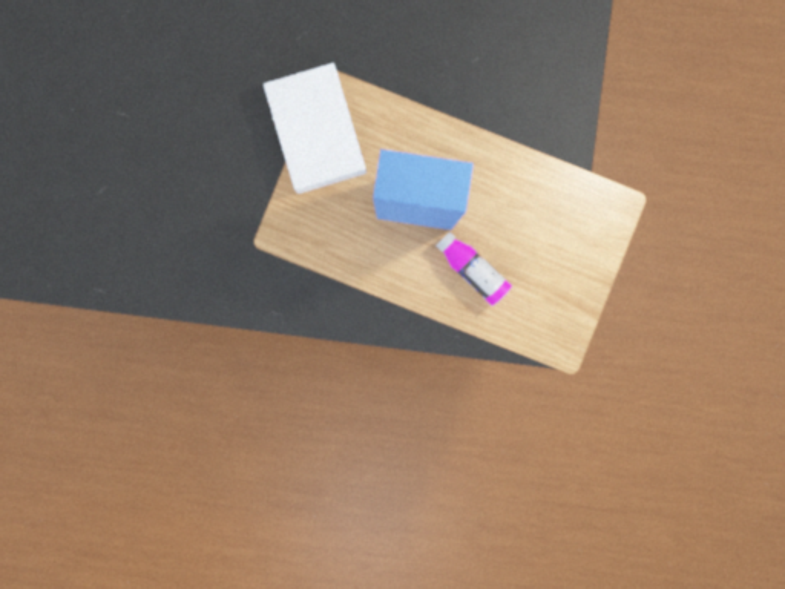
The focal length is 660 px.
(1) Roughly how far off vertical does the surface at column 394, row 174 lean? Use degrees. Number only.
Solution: 90
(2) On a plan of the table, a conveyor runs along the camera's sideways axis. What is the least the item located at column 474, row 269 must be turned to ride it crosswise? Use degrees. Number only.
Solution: 42
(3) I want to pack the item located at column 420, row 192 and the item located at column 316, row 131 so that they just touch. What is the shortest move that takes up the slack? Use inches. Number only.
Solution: 1.1
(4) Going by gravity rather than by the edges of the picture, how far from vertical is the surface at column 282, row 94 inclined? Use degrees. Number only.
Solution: 90
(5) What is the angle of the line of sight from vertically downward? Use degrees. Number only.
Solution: 1
